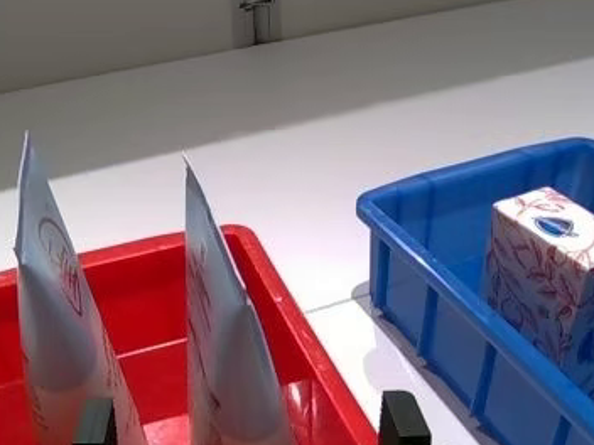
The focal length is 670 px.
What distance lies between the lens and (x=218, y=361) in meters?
0.191

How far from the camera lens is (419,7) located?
949mm

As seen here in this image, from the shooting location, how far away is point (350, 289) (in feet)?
1.468

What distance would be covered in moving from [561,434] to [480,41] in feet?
2.134

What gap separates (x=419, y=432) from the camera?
178 mm

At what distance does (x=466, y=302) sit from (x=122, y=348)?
7.55 inches

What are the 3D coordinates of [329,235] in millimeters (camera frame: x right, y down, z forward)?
(23, 9, 500)

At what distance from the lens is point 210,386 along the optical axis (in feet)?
0.660

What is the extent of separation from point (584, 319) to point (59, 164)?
1.531ft

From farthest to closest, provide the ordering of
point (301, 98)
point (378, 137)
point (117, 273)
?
point (301, 98) > point (378, 137) > point (117, 273)

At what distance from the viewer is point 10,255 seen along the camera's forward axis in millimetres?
483

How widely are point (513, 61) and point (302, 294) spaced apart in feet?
1.589

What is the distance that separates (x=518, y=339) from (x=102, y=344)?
178mm

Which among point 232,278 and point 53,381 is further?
point 53,381

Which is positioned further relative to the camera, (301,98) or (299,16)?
(299,16)

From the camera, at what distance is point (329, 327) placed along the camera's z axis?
16.32 inches

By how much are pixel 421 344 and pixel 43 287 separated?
0.793ft

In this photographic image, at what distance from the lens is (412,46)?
840 mm

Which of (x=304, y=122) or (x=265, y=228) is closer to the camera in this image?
(x=265, y=228)

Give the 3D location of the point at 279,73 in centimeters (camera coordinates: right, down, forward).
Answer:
(-2.2, -17.6, 77.8)

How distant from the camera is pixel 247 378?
0.627 ft

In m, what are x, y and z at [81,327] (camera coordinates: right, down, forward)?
(-0.074, 0.036, 0.222)

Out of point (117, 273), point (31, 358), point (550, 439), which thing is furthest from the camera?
point (117, 273)
